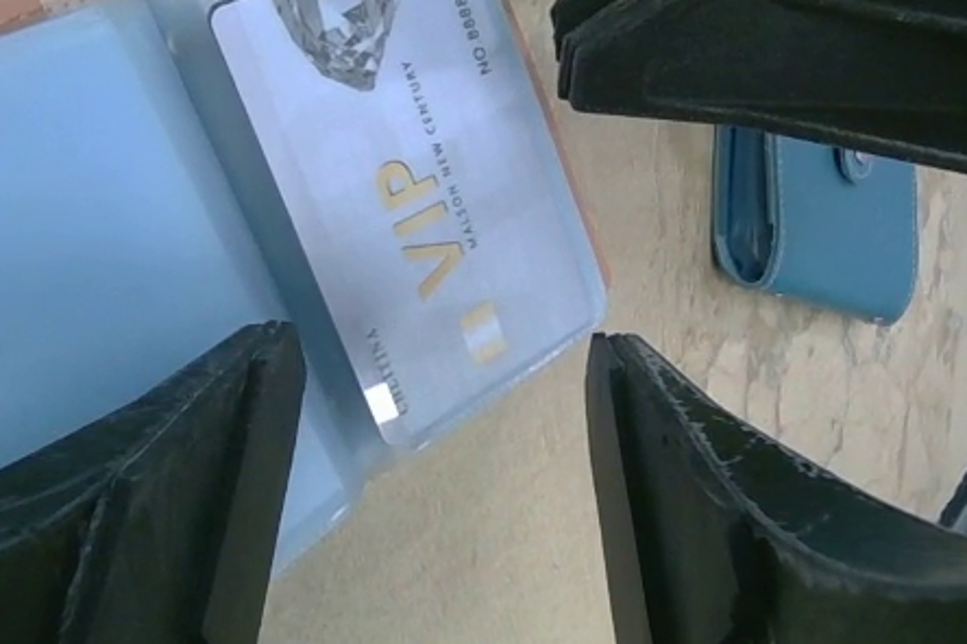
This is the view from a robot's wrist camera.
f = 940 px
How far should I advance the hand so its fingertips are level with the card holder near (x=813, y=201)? 11.1 centimetres.
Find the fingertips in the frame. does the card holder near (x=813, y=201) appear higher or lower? In the frame, the card holder near (x=813, y=201) appears higher than the fingertips.
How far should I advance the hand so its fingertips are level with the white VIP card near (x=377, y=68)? 5.3 centimetres.
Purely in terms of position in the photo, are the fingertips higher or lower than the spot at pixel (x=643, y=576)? The fingertips are higher in the photo.
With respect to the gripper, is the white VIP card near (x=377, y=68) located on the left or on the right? My answer: left.
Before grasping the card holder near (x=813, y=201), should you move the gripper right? Yep.
